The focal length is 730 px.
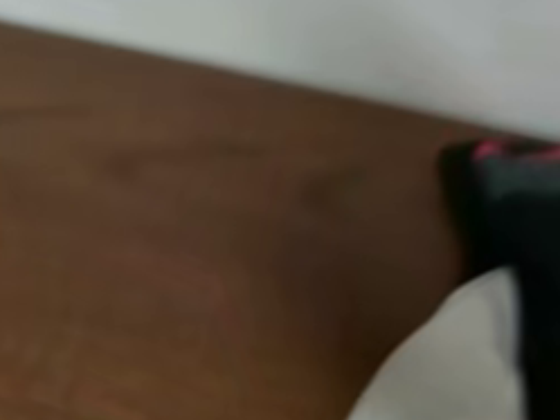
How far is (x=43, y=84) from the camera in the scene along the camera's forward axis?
500mm

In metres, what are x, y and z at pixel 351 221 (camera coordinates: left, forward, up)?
(-0.045, 0.476, -0.007)

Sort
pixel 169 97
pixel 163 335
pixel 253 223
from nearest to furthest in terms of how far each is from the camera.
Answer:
pixel 163 335
pixel 253 223
pixel 169 97

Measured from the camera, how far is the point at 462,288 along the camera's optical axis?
18.19 inches

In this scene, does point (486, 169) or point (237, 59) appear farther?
point (237, 59)

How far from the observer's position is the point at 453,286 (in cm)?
46.2

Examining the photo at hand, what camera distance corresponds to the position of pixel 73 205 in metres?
0.454

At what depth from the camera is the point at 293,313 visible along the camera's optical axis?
0.438m

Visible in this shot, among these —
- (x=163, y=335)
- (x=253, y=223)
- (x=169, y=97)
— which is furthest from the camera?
(x=169, y=97)

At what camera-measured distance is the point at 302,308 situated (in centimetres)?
44.0

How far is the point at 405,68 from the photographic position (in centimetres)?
51.7

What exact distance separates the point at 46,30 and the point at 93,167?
128 mm

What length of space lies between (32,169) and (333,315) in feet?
0.701

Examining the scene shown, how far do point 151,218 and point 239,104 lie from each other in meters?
0.110

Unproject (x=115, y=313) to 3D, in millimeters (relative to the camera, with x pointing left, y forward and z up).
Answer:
(97, 422, -61)

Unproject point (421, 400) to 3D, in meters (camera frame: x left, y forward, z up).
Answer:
(-0.074, 0.394, -0.102)

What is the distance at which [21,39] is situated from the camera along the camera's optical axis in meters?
0.517

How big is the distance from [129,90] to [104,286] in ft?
0.494

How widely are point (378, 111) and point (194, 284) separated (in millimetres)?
188

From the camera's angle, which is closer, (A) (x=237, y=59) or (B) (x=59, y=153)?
(B) (x=59, y=153)

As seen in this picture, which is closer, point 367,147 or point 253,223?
point 253,223

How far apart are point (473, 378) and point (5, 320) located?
0.865ft

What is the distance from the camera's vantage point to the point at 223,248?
454mm
